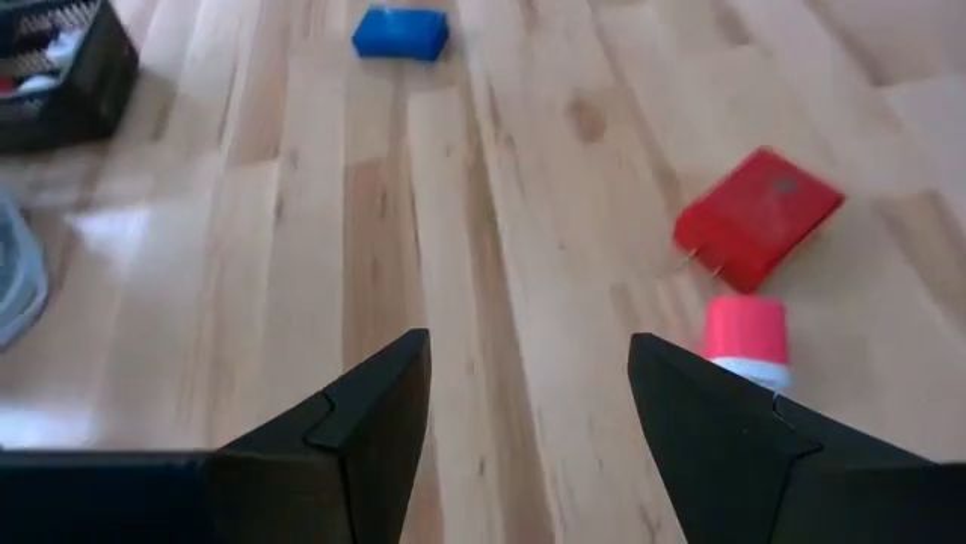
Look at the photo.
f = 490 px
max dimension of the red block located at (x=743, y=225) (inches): 2
